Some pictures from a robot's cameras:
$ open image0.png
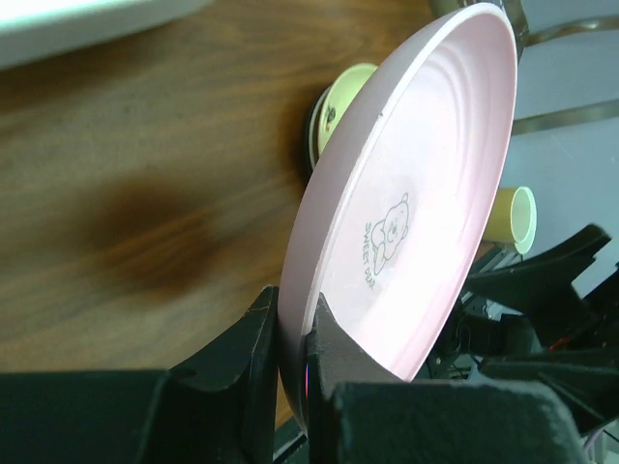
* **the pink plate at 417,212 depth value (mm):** 208
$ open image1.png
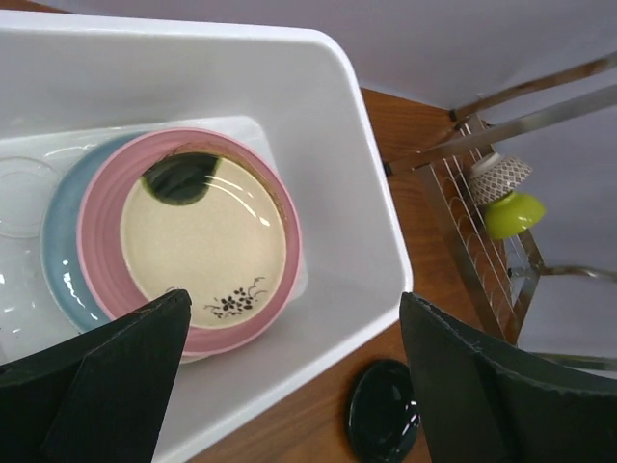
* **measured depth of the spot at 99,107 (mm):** 314
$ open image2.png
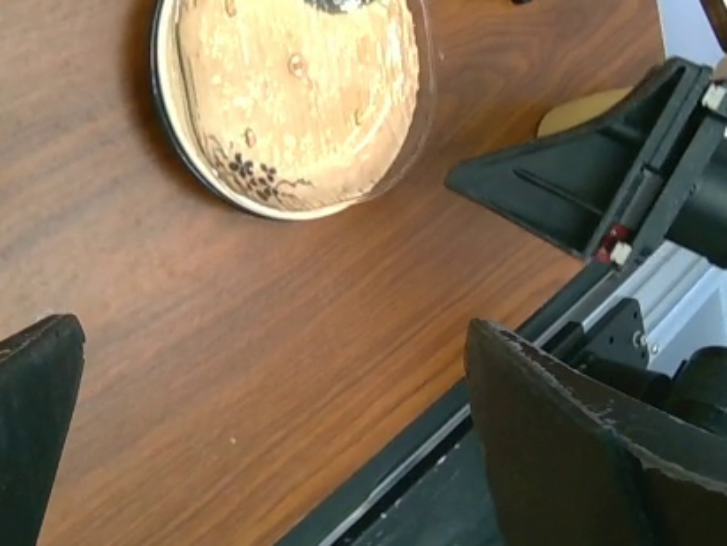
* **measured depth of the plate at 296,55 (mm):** 341
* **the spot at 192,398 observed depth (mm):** 341
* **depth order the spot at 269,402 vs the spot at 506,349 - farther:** spot at 269,402
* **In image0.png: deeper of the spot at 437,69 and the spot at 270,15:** spot at 270,15
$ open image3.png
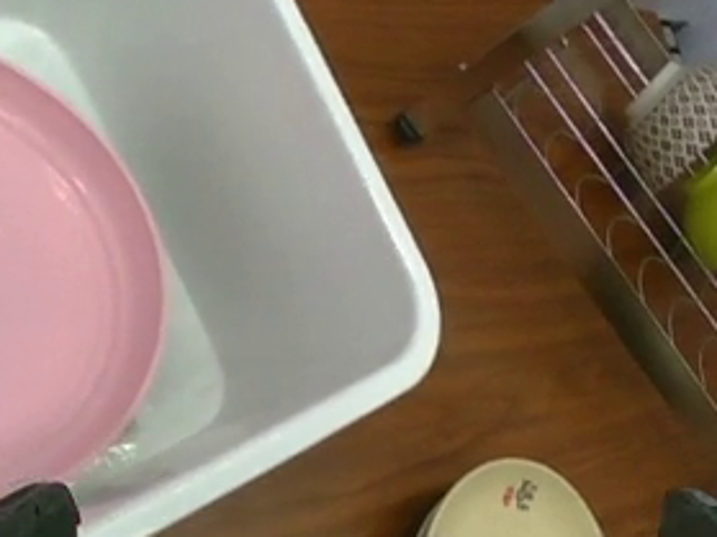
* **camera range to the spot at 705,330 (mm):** 788
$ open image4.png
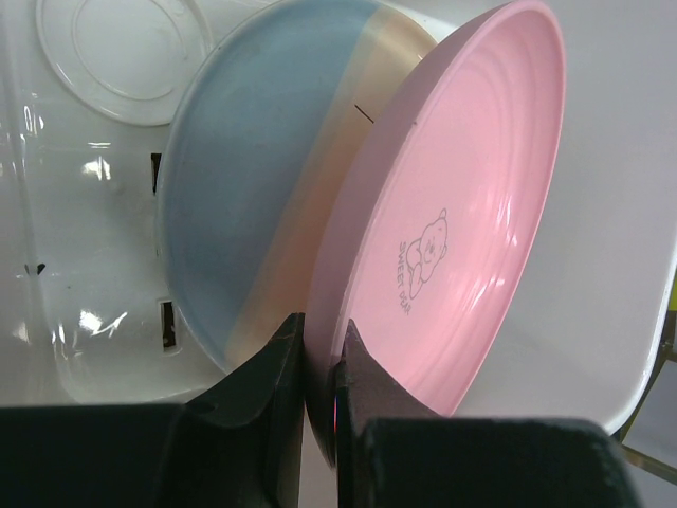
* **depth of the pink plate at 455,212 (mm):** 197
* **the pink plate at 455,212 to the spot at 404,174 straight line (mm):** 57
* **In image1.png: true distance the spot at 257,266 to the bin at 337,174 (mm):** 130
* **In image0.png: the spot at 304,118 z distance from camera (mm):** 391
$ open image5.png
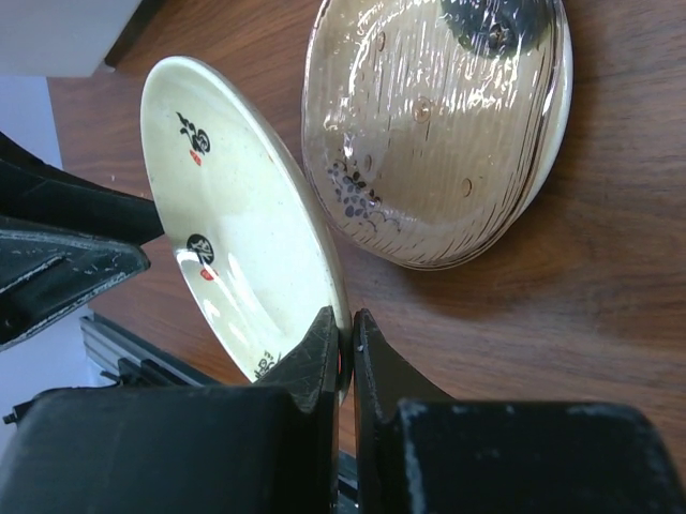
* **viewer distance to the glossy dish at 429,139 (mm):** 206
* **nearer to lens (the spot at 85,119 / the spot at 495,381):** spot at 495,381
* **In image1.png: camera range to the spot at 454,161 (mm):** 698
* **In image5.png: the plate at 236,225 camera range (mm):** 196
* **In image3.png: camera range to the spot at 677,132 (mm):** 728
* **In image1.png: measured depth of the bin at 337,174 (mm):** 398
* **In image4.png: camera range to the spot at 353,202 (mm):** 102
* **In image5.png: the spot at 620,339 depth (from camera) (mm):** 178
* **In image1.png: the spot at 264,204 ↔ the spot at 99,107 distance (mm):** 163
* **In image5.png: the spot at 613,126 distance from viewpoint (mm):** 165
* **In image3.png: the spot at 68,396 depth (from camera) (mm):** 403
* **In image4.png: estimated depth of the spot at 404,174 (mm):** 150
